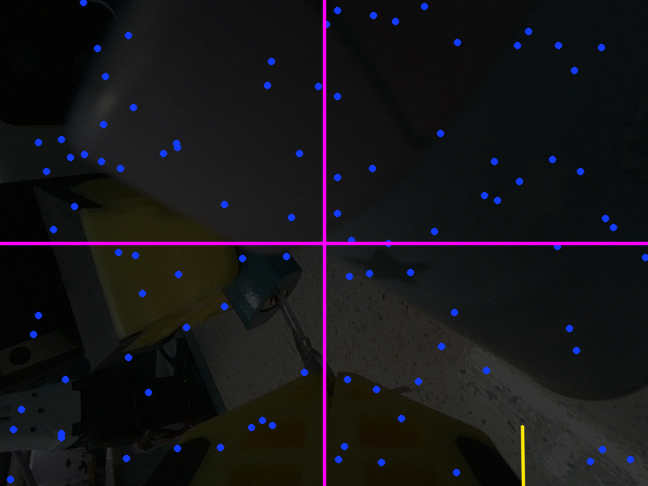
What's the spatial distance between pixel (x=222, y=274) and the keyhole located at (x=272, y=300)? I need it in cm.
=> approximately 1.5 centimetres
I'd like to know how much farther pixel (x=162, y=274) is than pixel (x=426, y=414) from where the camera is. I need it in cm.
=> approximately 2.6 centimetres
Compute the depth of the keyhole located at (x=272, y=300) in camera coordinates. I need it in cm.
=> approximately 10.4 centimetres
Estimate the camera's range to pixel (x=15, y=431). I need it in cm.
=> approximately 39.5 centimetres
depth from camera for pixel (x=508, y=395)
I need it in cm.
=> approximately 14.6 centimetres
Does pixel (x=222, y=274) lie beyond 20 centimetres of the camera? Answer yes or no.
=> no
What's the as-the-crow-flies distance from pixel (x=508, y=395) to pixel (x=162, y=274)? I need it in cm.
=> approximately 12.9 centimetres
